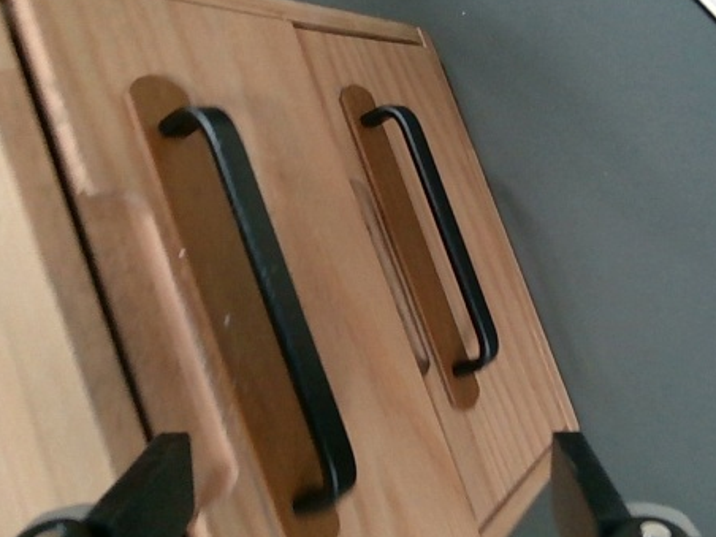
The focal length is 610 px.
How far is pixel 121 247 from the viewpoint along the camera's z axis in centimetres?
23.1

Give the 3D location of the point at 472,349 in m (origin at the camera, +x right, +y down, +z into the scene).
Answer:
(0.072, 0.050, 0.380)

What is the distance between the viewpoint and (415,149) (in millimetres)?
346

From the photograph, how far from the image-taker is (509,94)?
44.2 cm

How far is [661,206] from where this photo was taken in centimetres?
39.6

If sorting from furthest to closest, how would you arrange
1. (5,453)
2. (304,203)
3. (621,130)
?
(621,130), (304,203), (5,453)

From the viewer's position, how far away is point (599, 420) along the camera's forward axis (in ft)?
1.505

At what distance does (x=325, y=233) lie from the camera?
31.2 centimetres

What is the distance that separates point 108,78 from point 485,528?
295 mm

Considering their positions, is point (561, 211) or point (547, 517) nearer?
point (561, 211)

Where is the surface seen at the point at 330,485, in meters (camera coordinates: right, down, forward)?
(-0.010, 0.083, 0.239)

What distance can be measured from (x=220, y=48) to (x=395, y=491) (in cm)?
22.8

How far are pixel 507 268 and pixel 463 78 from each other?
151 mm

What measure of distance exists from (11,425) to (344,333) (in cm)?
14.1

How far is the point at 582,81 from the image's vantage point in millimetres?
408

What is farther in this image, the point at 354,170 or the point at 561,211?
the point at 561,211

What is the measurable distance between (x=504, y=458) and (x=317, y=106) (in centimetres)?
23.8

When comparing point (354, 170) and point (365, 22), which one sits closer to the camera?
point (354, 170)

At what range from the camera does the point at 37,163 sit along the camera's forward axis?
21.7 centimetres

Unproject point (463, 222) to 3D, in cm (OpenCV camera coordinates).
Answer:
(7.4, -3.2, 42.3)

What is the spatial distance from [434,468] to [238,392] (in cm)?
13.2

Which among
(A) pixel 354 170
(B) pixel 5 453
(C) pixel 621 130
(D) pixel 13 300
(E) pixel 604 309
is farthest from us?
(E) pixel 604 309

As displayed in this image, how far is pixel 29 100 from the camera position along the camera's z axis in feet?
0.724
